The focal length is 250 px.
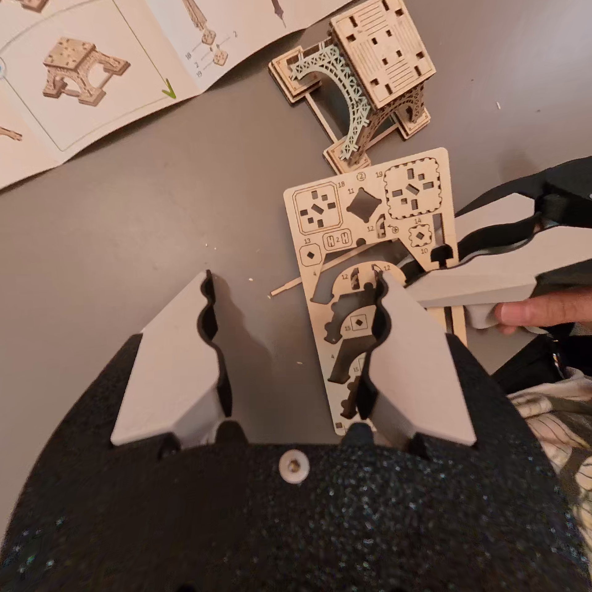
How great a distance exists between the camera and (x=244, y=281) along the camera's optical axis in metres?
0.16

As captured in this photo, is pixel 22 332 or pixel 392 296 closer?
pixel 392 296

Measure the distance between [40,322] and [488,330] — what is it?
30.2 centimetres

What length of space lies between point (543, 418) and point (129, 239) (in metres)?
0.36

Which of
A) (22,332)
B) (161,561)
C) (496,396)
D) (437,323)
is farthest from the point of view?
(22,332)

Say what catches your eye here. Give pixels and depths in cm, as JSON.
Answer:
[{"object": "unfolded instruction leaflet", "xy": [96, 64], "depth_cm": 12.8}]

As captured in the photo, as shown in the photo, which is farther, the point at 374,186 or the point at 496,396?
the point at 374,186

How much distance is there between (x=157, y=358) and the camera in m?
0.08

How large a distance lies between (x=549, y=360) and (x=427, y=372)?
1.033 feet

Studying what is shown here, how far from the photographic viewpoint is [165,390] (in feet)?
0.23

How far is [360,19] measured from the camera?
12.7 centimetres

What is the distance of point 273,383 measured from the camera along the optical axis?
16.3 cm

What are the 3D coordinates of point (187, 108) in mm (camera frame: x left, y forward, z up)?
(63, 145, 109)

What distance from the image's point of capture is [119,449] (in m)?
0.06

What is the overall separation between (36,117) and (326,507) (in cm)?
20.6

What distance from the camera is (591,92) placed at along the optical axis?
0.22 metres

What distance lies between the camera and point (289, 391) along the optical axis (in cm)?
16.6

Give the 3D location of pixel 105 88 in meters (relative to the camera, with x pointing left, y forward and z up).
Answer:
(0.100, 0.130, 0.109)
